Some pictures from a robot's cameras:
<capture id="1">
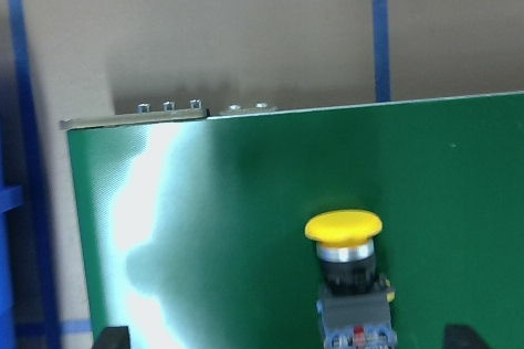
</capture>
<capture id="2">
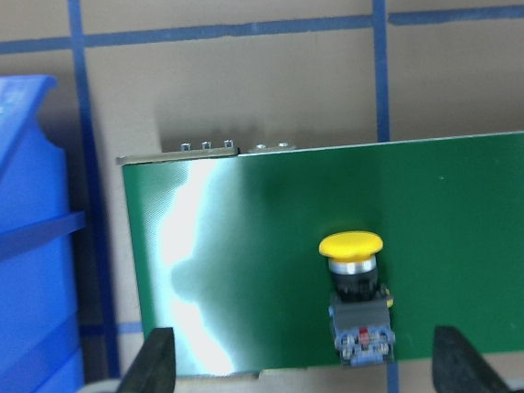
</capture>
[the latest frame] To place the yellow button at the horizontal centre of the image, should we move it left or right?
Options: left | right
left
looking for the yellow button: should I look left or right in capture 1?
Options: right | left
right
